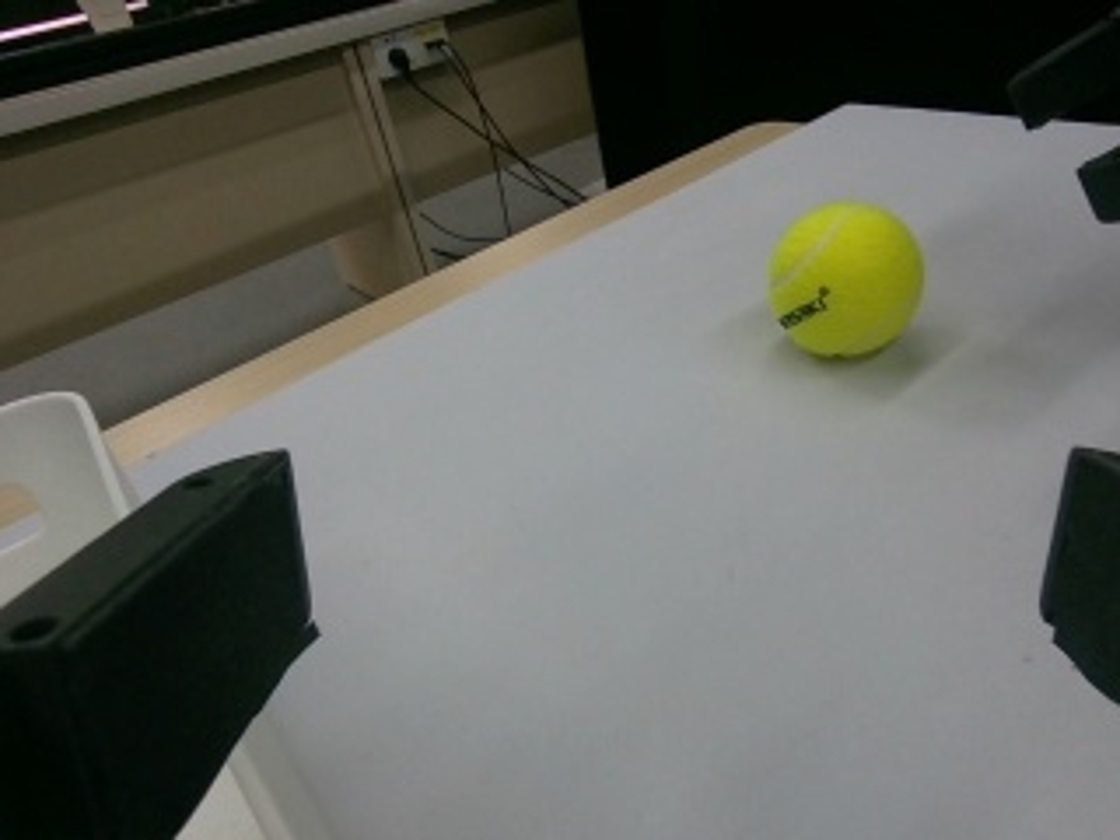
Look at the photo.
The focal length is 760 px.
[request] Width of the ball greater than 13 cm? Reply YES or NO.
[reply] NO
